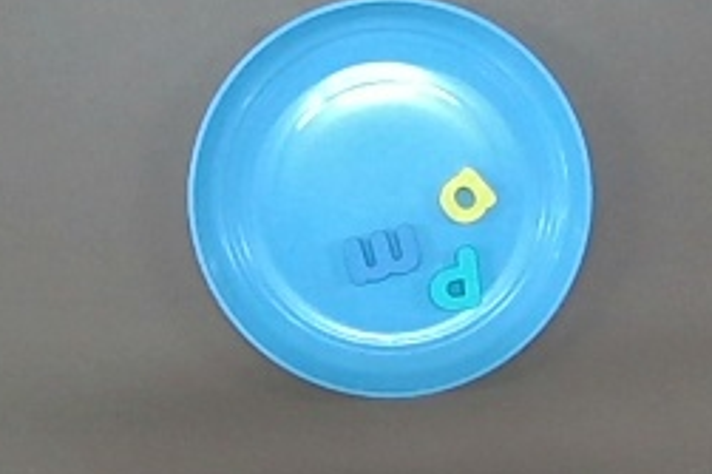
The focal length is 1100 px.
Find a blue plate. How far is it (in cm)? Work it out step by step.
Location: (387, 168)
Edges: (223, 85), (558, 309)
Size in pixels = √((558 − 223)² + (309 − 85)²) = 403 px
Actual size ≈ 19.7 cm
Depth = focal length × actual size ÷ size in pixels = 1100 × 19.7 ÷ 403 = 53.8 cm
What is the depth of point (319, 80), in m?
0.547
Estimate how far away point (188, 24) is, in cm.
55.2
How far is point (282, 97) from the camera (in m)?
0.546
